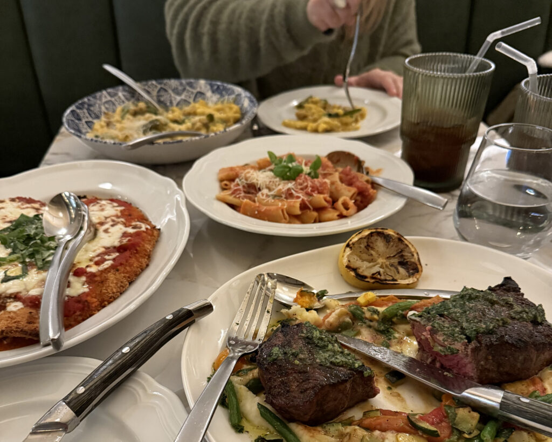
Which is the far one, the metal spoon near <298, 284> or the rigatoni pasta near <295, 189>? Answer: rigatoni pasta
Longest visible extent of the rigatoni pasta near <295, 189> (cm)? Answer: 17.3
